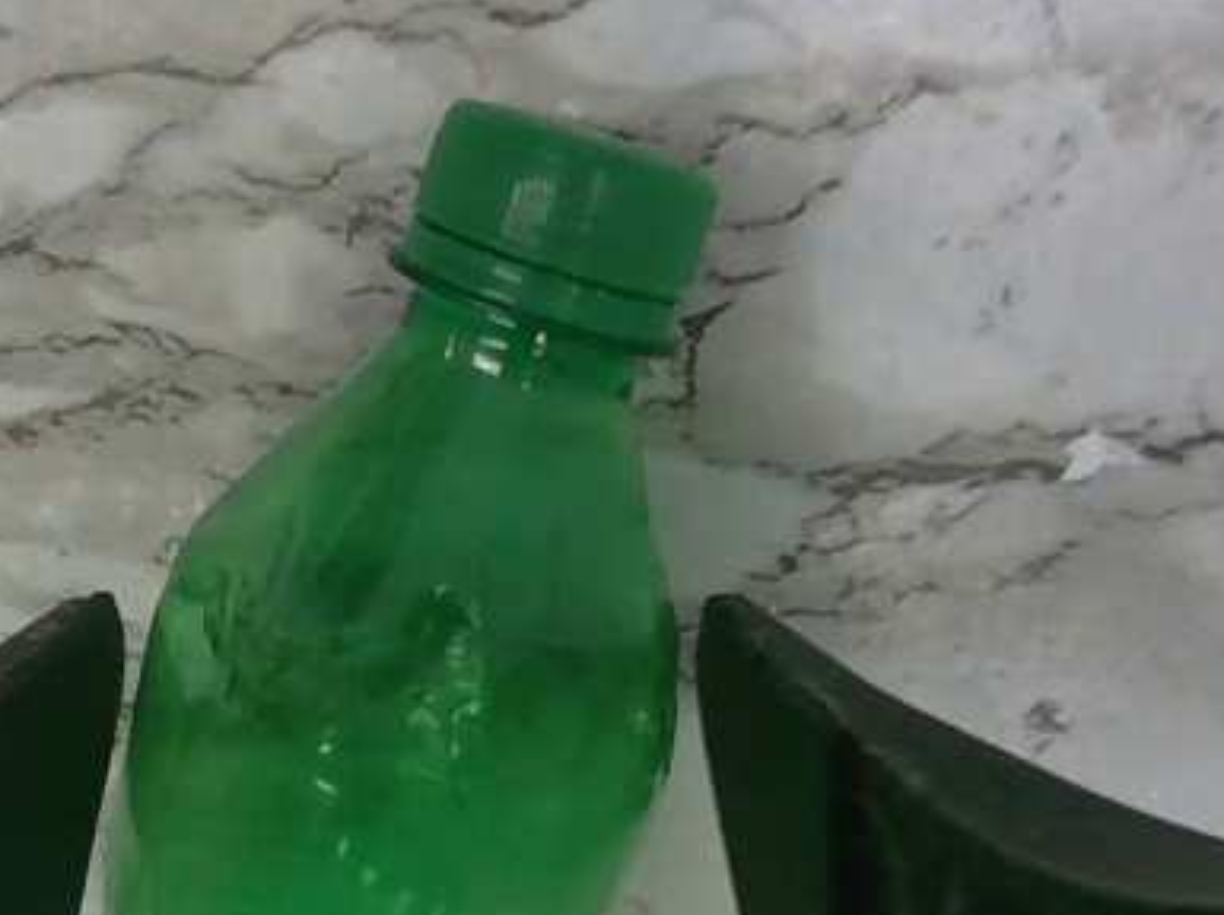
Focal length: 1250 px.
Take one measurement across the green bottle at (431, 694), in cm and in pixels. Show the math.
Real size: about 5.8 cm
Edges: (150, 633), (669, 747)
Apparent size = sqrt((669 - 150)^2 + (747 - 633)^2) = 531 px
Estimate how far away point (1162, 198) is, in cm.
15.1
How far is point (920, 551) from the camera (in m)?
0.166
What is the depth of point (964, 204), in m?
0.154
